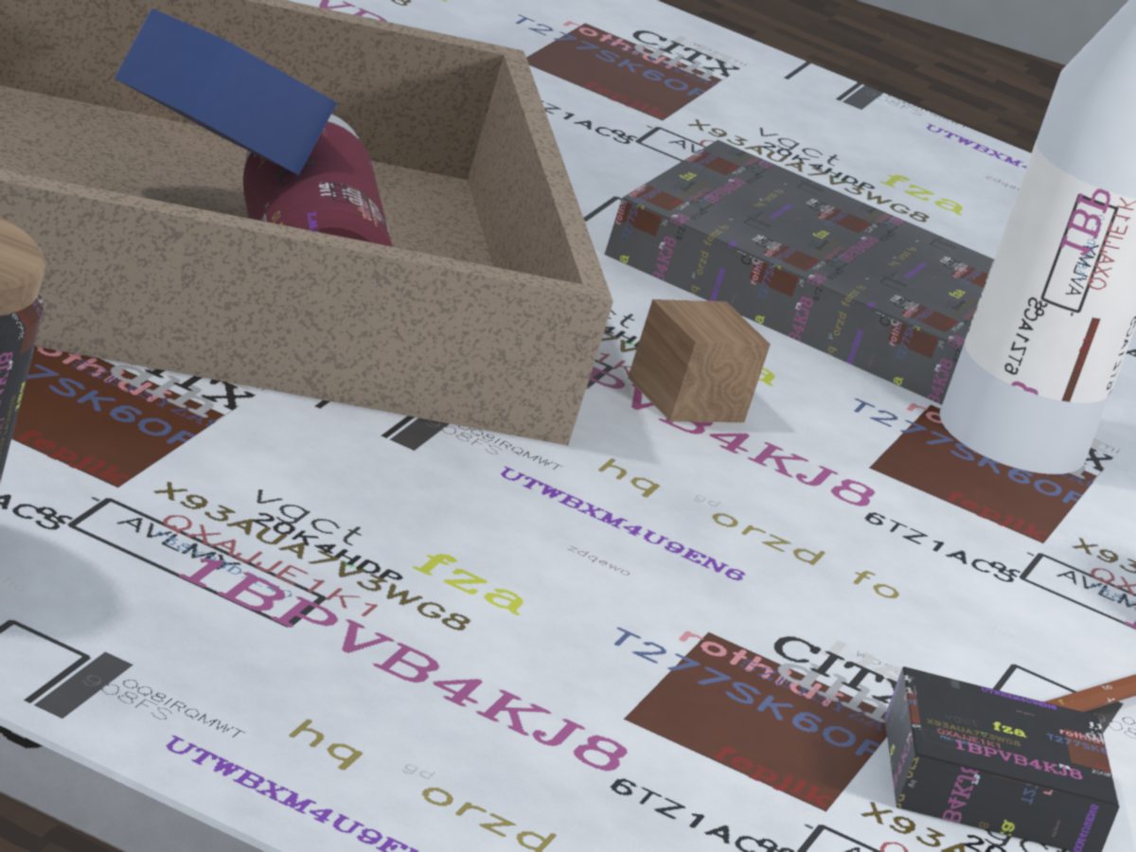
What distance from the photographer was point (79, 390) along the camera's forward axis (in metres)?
1.764

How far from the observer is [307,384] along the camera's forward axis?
71.63 inches

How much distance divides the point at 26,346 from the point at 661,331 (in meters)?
0.448

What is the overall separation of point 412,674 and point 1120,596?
1.340 feet

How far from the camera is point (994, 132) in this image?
467.0cm

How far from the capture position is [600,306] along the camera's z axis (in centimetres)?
182.2

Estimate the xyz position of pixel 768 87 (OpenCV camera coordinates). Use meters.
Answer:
(0.118, -0.199, 2.371)

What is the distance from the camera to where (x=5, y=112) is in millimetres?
2010

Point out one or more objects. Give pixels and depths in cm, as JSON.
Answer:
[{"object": "book", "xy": [807, 264], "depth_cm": 204.6}, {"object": "tray", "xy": [225, 90], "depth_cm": 185.1}]

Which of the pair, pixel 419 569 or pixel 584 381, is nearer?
pixel 419 569

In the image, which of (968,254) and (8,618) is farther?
(968,254)

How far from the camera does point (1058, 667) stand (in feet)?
5.871

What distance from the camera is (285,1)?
2.051 m

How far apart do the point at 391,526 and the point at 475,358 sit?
4.91 inches

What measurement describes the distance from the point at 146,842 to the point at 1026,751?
1.242ft

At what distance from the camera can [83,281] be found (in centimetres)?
178.0

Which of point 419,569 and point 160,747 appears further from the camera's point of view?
point 419,569

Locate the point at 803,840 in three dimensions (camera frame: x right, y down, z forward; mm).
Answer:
(93, 163, 1589)
